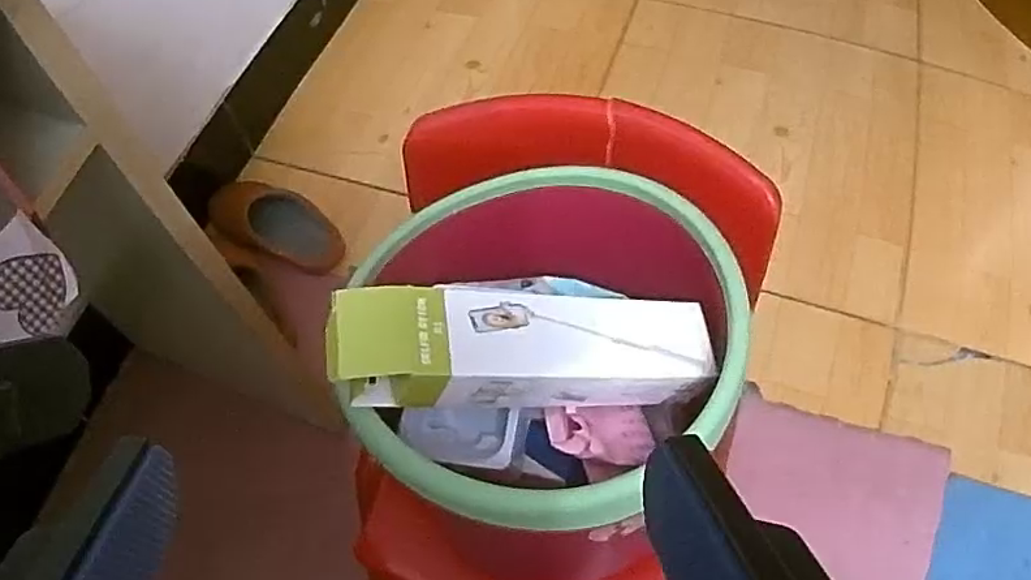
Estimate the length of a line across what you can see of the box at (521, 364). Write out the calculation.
True span ~ 6.3 cm
Opposite edges: (521, 293), (521, 407)
Span in pixels = 407 - 293 = 114 px
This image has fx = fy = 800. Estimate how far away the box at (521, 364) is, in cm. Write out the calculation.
Distance = focal length * true span / span in pixels = 800 * 6.3 / 114 = 44.2 cm
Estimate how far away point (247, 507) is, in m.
0.945
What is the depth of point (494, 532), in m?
0.523
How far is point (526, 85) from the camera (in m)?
1.232
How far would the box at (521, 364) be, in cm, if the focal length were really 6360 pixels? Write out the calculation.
Distance = focal length * true span / span in pixels = 6360 * 6.3 / 114 = 351.5 cm
